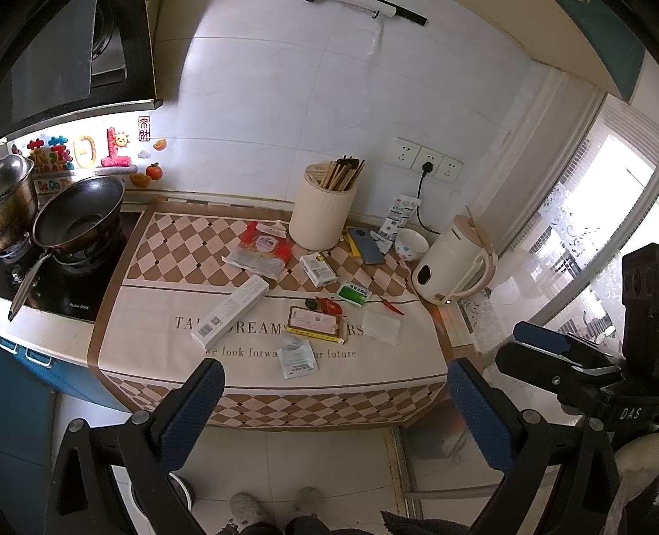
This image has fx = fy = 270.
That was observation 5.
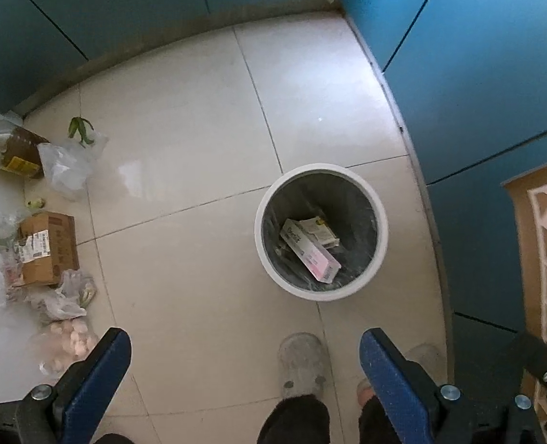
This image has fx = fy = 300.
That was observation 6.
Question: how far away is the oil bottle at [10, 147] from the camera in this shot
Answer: around 58.6 cm

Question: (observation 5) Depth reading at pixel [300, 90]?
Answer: around 58.0 cm

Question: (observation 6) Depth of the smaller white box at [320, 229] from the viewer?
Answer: around 68.8 cm

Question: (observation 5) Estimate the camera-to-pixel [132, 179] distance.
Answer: around 64.5 cm

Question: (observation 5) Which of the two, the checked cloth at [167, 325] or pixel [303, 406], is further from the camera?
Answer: pixel [303, 406]

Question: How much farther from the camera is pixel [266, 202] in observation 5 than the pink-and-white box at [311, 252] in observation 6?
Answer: 20.3 cm

